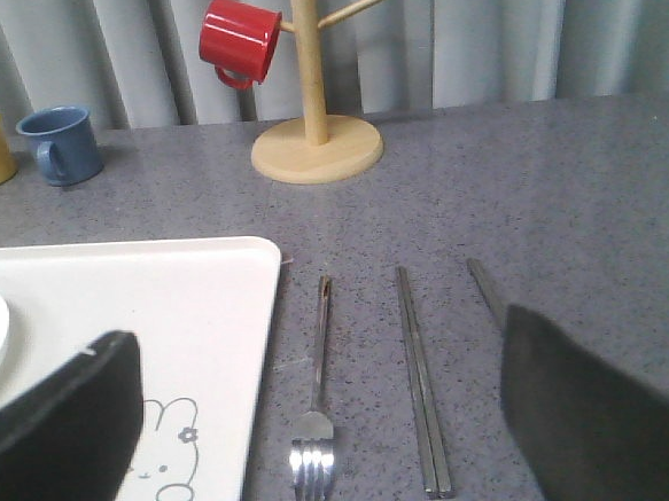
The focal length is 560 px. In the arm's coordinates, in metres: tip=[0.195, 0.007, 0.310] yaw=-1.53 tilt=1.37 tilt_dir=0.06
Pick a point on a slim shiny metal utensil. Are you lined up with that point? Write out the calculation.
Slim shiny metal utensil: at (436, 477)
Where the gripper would land if lowered vertically: below the picture
Gap right in the picture ≈ 0.033 m
Gap up in the picture ≈ 0.103 m
Picture right, in the arm's axes = (cos(yaw), sin(yaw)) = (cos(-1.53), sin(-1.53)) = (0.041, -0.999)
Picture up, in the arm's axes = (-sin(yaw), cos(yaw)) = (0.999, 0.041)
Move = gap right × picture right + gap up × picture up = 0.033 × (0.041, -0.999) + 0.103 × (0.999, 0.041) = (0.104, -0.029) m
Target = tip + move = (0.195, 0.007) + (0.104, -0.029) = (0.299, -0.022) m
Distance to move = √(0.104² + (-0.029)²) = 0.108 m
Lined up (within 0.02 m)? 0.108 ≥ 0.02, so no
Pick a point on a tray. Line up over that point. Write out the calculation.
Tray: at (194, 297)
Where the gripper would land if lowered vertically: below the picture
Gap right in the picture ≈ -0.126 m
Gap up in the picture ≈ 0.261 m
Picture right, in the arm's axes = (cos(yaw), sin(yaw)) = (cos(-1.53), sin(-1.53)) = (0.041, -0.999)
Picture up, in the arm's axes = (-sin(yaw), cos(yaw)) = (0.999, 0.041)
Move = gap right × picture right + gap up × picture up = -0.126 × (0.041, -0.999) + 0.261 × (0.999, 0.041) = (0.256, 0.137) m
Target = tip + move = (0.195, 0.007) + (0.256, 0.137) = (0.451, 0.144) m
Distance to move = √(0.256² + 0.137²) = 0.290 m
Lined up to begin with (within 0.02 m)? 0.290 ≥ 0.02, so no
